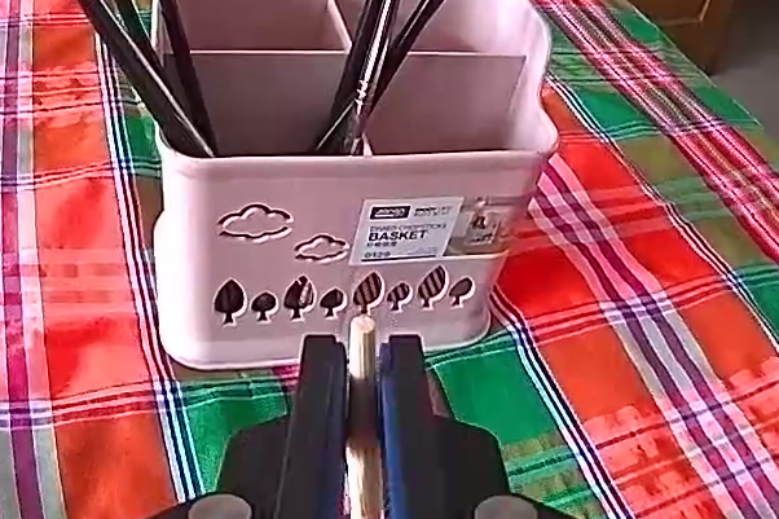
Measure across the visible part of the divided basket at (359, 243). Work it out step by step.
Physical size ≈ 13.7 cm
Opposite edges: (161, 158), (540, 171)
Size in pixels = √((540 − 161)² + (171 − 158)²) = 379 px
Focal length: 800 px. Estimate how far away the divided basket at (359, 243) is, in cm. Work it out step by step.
Depth = focal length × physical size / size in pixels = 800 × 13.7 / 379 = 28.9 cm
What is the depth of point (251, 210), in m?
0.276
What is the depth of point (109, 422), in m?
0.286
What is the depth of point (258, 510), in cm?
8.4
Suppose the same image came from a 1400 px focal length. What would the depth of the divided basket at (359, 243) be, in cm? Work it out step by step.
Depth = focal length × physical size / size in pixels = 1400 × 13.7 / 379 = 50.6 cm
